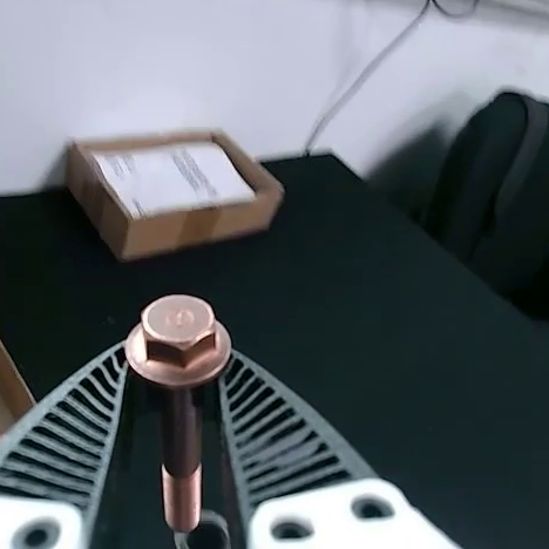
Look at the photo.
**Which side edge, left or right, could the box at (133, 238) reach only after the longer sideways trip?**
right

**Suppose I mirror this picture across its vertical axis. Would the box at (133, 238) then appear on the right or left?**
right

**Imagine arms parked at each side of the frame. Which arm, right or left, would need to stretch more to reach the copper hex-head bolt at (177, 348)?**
right

